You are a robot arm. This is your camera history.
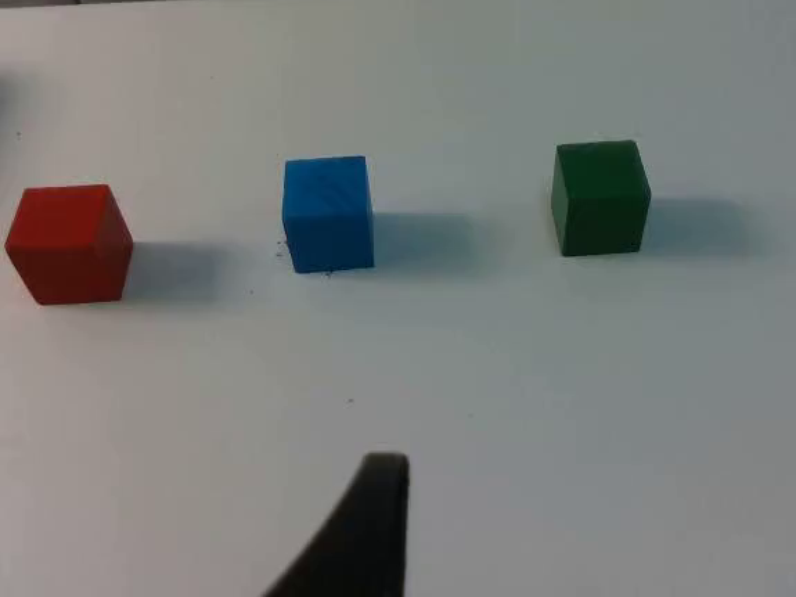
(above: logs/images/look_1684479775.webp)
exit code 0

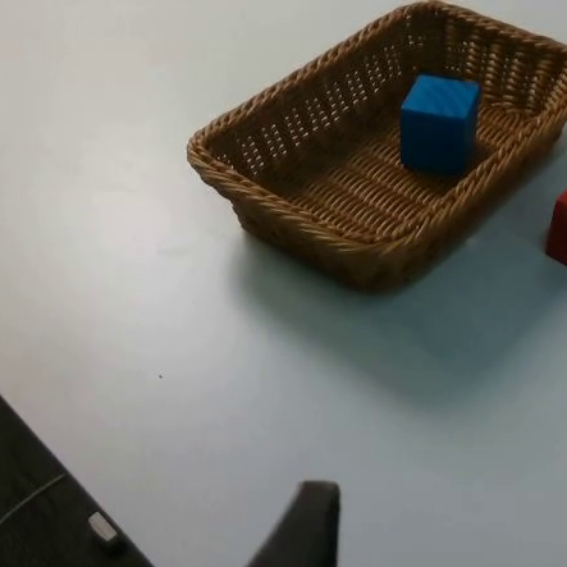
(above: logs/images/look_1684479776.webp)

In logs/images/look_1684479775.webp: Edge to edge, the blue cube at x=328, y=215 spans fifty millimetres.
